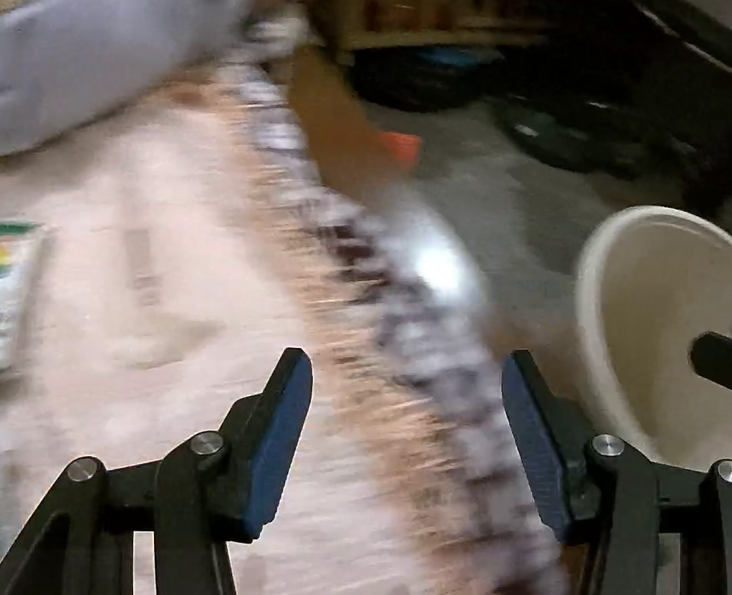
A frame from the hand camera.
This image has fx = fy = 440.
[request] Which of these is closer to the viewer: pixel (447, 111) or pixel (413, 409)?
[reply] pixel (413, 409)
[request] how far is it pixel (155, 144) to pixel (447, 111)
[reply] approx. 98.2 centimeters
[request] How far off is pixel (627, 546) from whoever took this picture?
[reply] approx. 5.1 centimeters
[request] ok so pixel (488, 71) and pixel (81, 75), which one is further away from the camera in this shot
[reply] pixel (488, 71)
